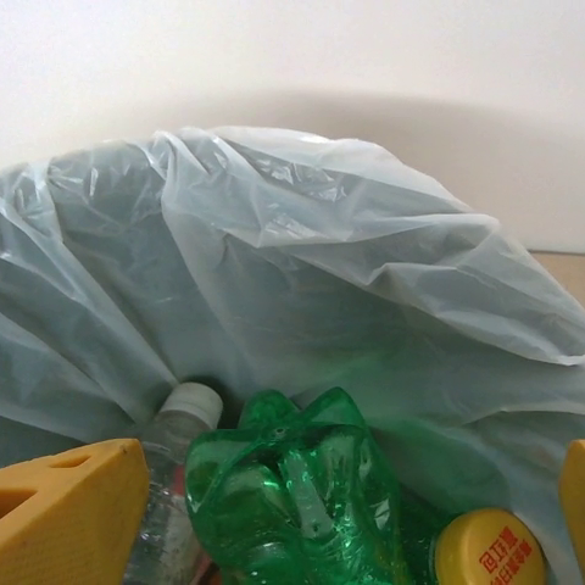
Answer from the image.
Q: If my eyes are on the white cap near <195, 401> and I'm where the camera is, should I glance left or right to spot the yellow cap near <489, 552>?
A: Right.
Q: Someone faces the lens and wants the yellow cap near <489, 552>. Starting from the white cap near <195, 401>, which way should they reach, their right or left?
A: Left.
